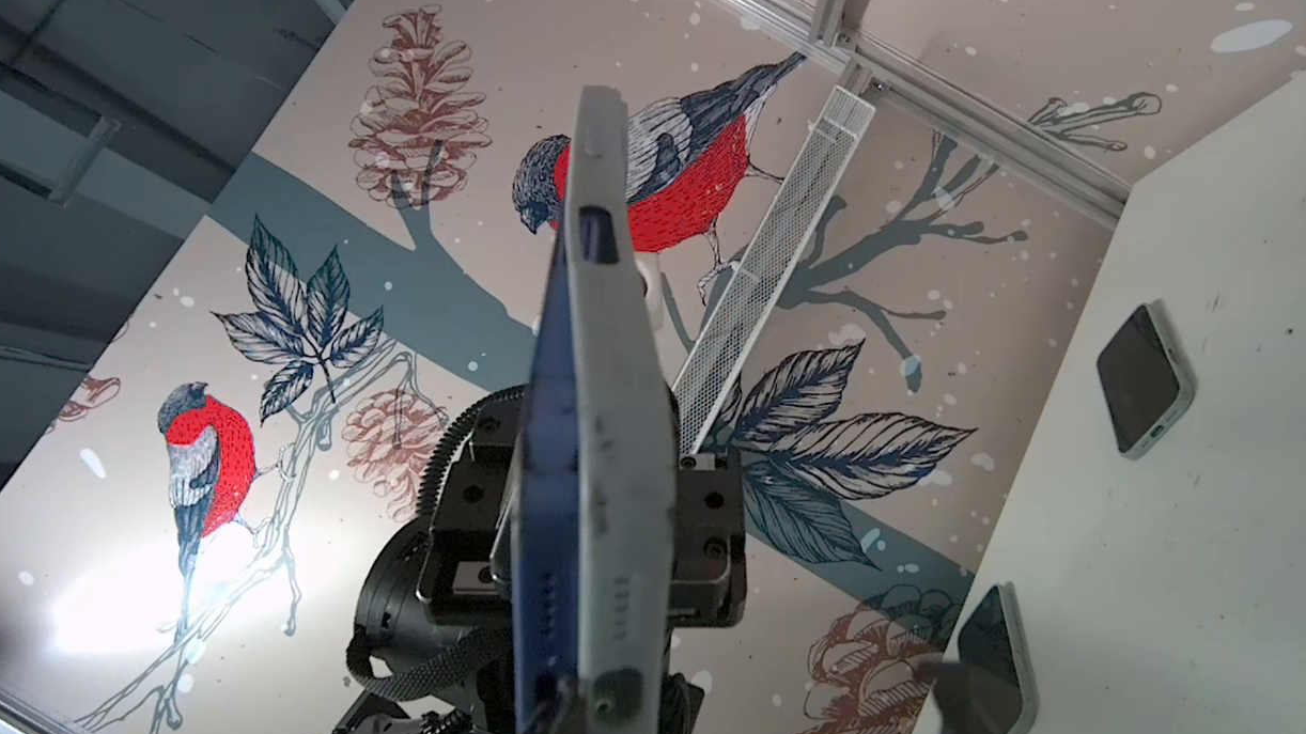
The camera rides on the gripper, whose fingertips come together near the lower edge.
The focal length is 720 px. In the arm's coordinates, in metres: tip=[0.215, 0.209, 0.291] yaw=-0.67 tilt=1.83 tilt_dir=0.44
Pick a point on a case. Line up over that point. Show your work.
Case: at (618, 410)
Spot straight below the gripper: (748, 730)
Offset right in the picture ≈ 0.025 m, after correcting for the viewing angle (in raw pixels, the point is left of the landing spot)
Offset up in the picture ≈ -0.004 m
Picture right, in the arm's axes = (cos(yaw), sin(yaw)) = (cos(-0.67), sin(-0.67)) = (0.784, -0.621)
Picture up, in the arm's axes = (-sin(yaw), cos(yaw)) = (0.621, 0.784)
Move = offset right · picture right + offset up · picture up = 0.025 · (0.784, -0.621) + (-0.004) · (0.621, 0.784) = (0.017, -0.019) m
New position = tip + move = (0.215, 0.209) + (0.017, -0.019) = (0.232, 0.190) m
Distance to move = √(0.017² + (-0.019)²) = 0.025 m
Lined up before the move (within 0.02 m)? 0.025 ≥ 0.02, so no
